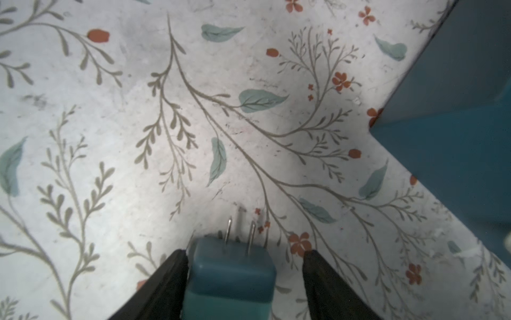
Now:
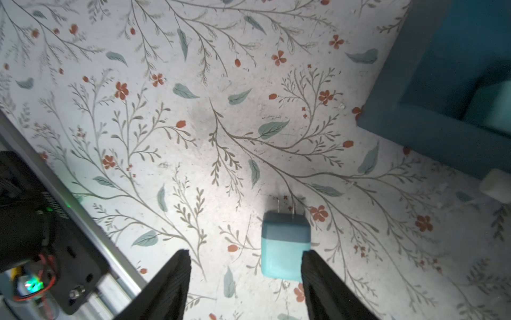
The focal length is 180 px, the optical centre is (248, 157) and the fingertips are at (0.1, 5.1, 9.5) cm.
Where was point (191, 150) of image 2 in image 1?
[107, 89]
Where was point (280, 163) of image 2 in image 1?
[261, 155]
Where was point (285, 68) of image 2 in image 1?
[299, 21]
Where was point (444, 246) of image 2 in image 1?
[427, 304]
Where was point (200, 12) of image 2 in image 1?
out of view
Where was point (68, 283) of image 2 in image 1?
out of view
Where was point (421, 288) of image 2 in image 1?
out of view
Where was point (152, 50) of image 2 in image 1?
out of view
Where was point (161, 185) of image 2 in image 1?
[17, 139]
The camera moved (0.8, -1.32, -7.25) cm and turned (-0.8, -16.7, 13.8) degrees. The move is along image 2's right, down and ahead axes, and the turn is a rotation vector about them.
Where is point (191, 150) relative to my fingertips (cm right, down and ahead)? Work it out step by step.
Same point in image 1: (107, 89)
Lens distortion: small, but non-square pixels can throw off triangulation
Depth: about 19.2 cm
Right of the camera = (x - centre x) * depth / focal length = (191 - 248) * 19.2 / 180 = -6.1 cm
Down from the camera = (y - centre y) * depth / focal length = (150 - 157) * 19.2 / 180 = -0.7 cm
From the fingertips = (right, down, depth) - fingertips = (-6.1, -0.7, 19.2) - (0.1, 5.1, 9.5) = (-6.2, -5.8, 9.7) cm
Between the fingers? no
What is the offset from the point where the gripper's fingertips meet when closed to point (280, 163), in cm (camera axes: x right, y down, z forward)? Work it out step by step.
Same point in image 1: (261, 155)
Lens distortion: small
Without the rotation = (261, 155) rotated by (0.8, 16.7, -13.8) degrees = (315, 142)
Shift in x = 315 - 280 = 35 px
Pixels from centre = 315 - 248 = 67 px
Depth = (focal length * move right - pixels from centre * move ahead) / shift = (180 * 0.8 - 67 * (-7.25)) / 35 = (144 - (-485.75)) / 35 = 629.75 / 35 = 18.0 cm
Right of the camera = (x - centre x) * depth / focal length = (280 - 248) * 18.0 / 180 = 3.2 cm
Down from the camera = (y - centre y) * depth / focal length = (163 - 157) * 18.0 / 180 = 0.6 cm
From the fingertips = (right, down, depth) - fingertips = (3.2, 0.6, 18.0) - (0.1, 5.1, 9.5) = (3.1, -4.5, 8.5) cm
Between the fingers? no
